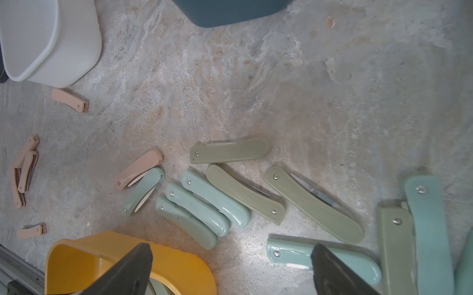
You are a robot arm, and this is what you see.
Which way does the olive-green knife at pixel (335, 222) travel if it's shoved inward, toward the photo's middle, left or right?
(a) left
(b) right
a
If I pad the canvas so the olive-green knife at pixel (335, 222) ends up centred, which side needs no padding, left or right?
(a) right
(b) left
b
